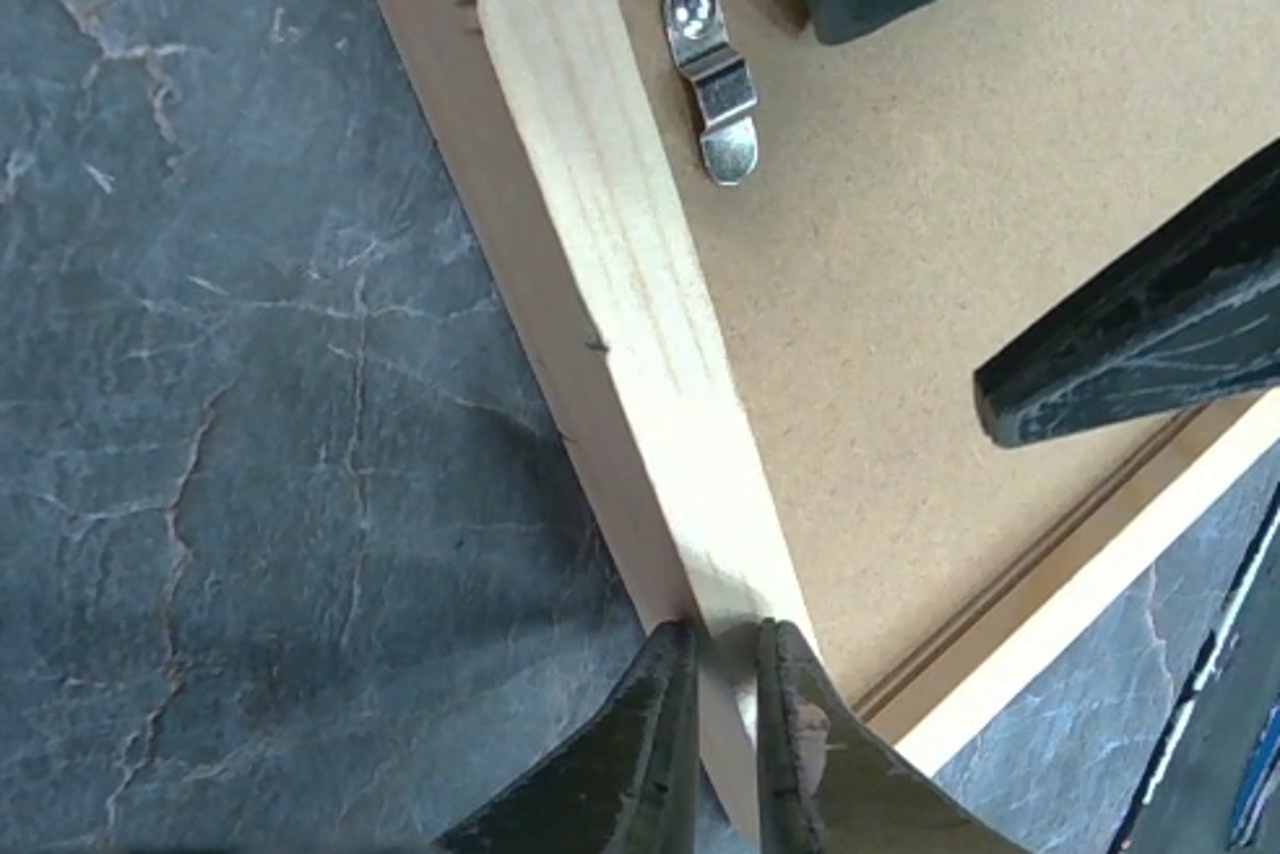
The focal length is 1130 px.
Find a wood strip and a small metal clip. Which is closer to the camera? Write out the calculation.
Wood strip: at (930, 709), depth ~ 18.4 cm
Small metal clip: at (708, 61), depth ~ 12.5 cm
Depths: 12.5 < 18.4
Answer: small metal clip
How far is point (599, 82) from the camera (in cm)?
10.7
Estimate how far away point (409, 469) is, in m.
0.13
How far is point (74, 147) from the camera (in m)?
0.10
